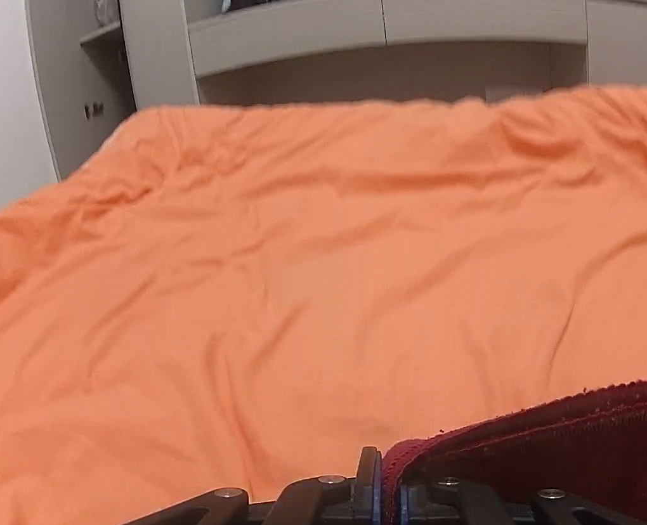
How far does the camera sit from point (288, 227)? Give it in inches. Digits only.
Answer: 24.5
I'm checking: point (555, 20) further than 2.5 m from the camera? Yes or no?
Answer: no
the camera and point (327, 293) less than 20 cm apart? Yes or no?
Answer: no
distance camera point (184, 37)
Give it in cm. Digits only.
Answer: 157.5
